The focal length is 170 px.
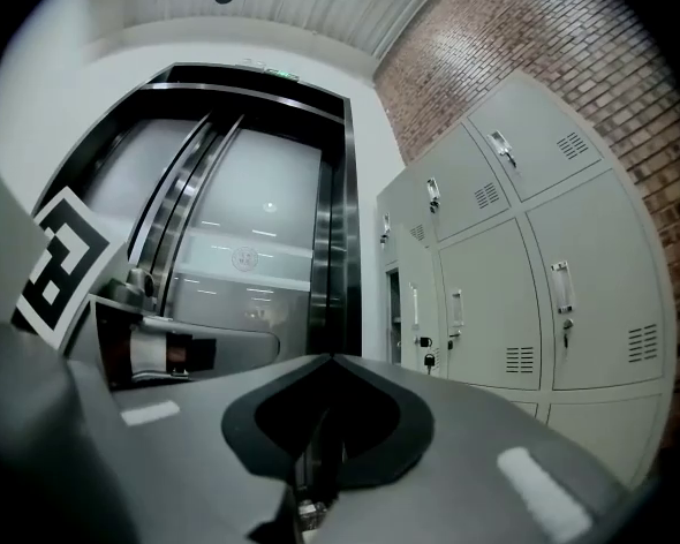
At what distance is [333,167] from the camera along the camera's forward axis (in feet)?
4.001

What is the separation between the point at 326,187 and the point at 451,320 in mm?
1096

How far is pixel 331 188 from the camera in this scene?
1160 millimetres

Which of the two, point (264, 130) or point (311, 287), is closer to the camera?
point (311, 287)

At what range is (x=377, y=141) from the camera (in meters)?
1.303

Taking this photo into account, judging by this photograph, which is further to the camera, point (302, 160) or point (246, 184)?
point (302, 160)

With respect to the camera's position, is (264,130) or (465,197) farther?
(264,130)

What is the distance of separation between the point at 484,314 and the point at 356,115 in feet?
6.146

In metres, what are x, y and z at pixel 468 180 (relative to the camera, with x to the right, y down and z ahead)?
(0.421, -0.299, 0.456)

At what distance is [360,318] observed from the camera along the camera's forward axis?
2.406ft

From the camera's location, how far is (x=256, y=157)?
0.989 m

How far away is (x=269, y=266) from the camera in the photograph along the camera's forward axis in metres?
0.853

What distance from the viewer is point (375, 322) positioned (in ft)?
2.506

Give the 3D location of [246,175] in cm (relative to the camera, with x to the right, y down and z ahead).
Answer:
(-58.5, -60.0, 92.6)

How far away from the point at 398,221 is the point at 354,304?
1.407 feet

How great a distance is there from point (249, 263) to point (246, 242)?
116 millimetres

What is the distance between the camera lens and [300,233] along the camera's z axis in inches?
38.59

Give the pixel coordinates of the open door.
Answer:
(414,314)
